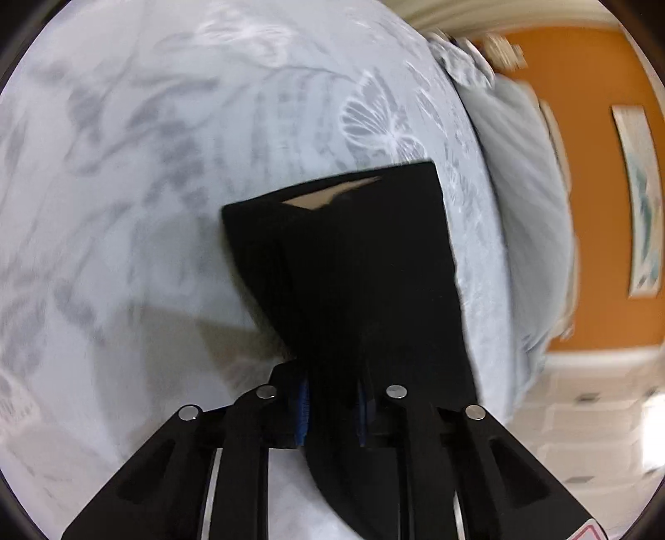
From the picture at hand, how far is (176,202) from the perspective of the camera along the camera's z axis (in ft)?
0.265

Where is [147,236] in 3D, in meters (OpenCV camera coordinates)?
(-0.065, -0.015, 0.073)

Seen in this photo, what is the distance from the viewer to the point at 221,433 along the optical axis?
0.203 feet

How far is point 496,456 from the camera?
4.9cm

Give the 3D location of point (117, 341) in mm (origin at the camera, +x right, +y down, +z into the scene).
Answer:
(-73, 21, 63)

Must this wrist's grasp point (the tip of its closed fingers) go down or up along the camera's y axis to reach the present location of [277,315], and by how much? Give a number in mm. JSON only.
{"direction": "up", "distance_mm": 19}

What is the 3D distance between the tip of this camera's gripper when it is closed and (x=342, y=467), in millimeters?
84

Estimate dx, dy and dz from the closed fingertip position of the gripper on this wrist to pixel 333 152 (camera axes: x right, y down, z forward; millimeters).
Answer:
(0, -110, 11)

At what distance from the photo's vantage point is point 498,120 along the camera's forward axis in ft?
1.534

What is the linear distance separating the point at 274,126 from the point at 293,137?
1.2 centimetres

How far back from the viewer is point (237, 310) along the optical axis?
0.325 ft

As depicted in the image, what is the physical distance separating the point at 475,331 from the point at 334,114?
1.171 ft

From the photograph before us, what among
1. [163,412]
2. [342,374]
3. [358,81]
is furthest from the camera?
[358,81]

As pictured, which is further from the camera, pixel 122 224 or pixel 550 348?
pixel 550 348

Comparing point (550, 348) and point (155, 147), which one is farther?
point (550, 348)

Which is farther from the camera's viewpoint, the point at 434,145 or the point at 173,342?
the point at 434,145

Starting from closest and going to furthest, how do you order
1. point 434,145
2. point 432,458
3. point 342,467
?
point 432,458
point 342,467
point 434,145

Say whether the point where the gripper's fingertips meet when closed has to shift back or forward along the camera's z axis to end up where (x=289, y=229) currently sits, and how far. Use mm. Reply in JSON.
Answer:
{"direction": "back", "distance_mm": 29}

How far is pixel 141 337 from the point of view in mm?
70

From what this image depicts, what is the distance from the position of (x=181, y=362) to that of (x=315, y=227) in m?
0.077

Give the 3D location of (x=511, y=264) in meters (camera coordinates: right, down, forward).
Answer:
(0.570, -0.043, 0.682)

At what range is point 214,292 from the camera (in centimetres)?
9.2

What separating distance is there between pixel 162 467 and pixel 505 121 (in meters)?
0.789

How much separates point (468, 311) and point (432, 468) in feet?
1.057

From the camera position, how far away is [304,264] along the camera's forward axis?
10.4 centimetres

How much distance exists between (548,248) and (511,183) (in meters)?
0.229

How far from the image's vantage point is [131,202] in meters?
0.068
